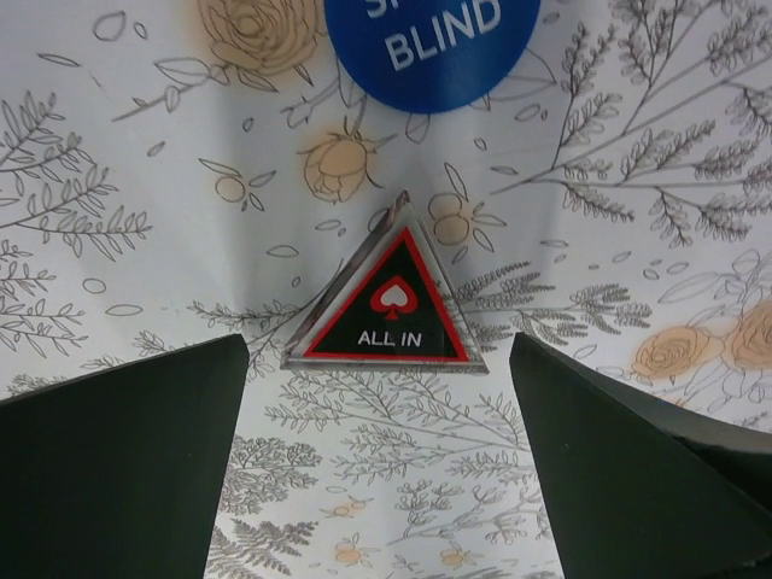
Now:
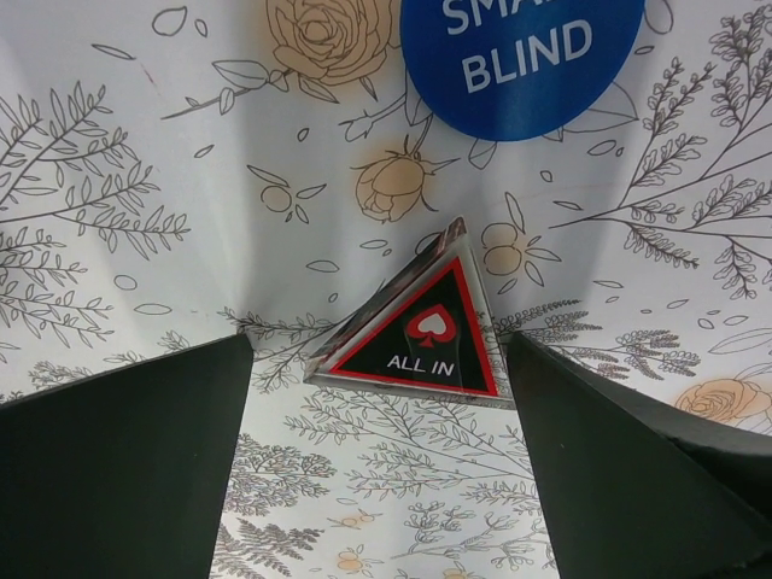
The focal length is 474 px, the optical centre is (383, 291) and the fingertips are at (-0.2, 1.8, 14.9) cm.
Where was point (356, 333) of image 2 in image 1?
[322, 313]
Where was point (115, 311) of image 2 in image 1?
[87, 316]
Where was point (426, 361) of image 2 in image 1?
[394, 333]
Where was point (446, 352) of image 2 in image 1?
[412, 323]
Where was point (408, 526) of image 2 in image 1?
[399, 509]
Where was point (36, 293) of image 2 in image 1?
[8, 305]
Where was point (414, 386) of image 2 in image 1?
[385, 361]
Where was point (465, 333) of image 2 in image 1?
[426, 302]
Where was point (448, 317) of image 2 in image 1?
[407, 288]
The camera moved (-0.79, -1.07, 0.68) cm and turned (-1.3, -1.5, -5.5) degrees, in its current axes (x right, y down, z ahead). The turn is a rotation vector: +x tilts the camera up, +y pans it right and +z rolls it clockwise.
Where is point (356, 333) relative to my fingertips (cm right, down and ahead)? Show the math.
Match in image 1: (322, 313)
Lens distortion: small
Without the rotation = (322, 313) rotated by (1.3, 1.5, 5.5) degrees = (333, 297)
Parallax in y = 297 − 333 = -36 px
Pixels from centre = 297 − 291 = 6 px
Depth = (focal length × move down − pixels from centre × move ahead) ÷ parallax = (474 × (-1.07) − 6 × 0.68) ÷ (-36) = (-507.18 − 4.08) ÷ (-36) = -511.26 ÷ (-36) = 14.2 cm
Right of the camera = (x − centre x) × depth ÷ focal length = (356 − 383) × 14.2 ÷ 474 = -0.8 cm
Down from the camera = (y − centre y) × depth ÷ focal length = (333 − 291) × 14.2 ÷ 474 = 1.3 cm
From the fingertips = (right, down, depth) − fingertips = (-0.8, 1.3, 14.2) − (-0.2, 1.8, 14.9) = (-0.6, -0.5, -0.7) cm
Between the fingers? yes
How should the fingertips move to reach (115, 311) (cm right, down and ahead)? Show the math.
Match in image 1: (87, 316)
Lens distortion: small
Without the rotation = (87, 316) rotated by (1.3, 1.5, 5.5) degrees = (104, 278)
Parallax in y = 278 − 311 = -33 px
Pixels from centre = 278 − 291 = -13 px
Depth = (focal length × move down − pixels from centre × move ahead) ÷ parallax = (474 × (-1.07) − (-13) × 0.68) ÷ (-33) = (-507.18 − (-8.84)) ÷ (-33) = -498.34 ÷ (-33) = 15.1 cm
Right of the camera = (x − centre x) × depth ÷ focal length = (115 − 383) × 15.1 ÷ 474 = -8.5 cm
Down from the camera = (y − centre y) × depth ÷ focal length = (311 − 291) × 15.1 ÷ 474 = 0.6 cm
From the fingertips = (right, down, depth) − fingertips = (-8.5, 0.6, 15.1) − (-0.2, 1.8, 14.9) = (-8.3, -1.2, 0.2) cm
Between the fingers? no
